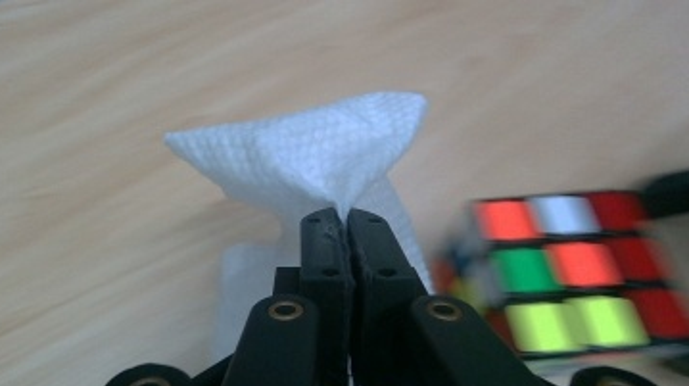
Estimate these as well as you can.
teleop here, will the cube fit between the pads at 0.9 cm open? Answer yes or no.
no
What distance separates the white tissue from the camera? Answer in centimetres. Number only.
10.8
